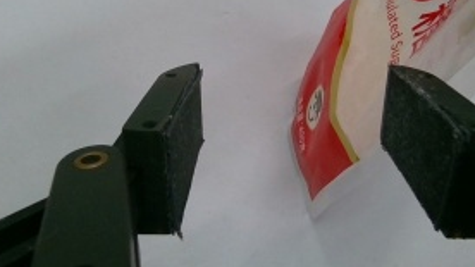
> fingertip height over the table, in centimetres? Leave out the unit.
9.6
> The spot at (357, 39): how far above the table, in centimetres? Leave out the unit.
7.0
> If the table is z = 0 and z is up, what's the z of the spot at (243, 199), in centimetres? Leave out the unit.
0.0
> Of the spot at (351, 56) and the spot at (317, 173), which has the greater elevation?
spot at (351, 56)
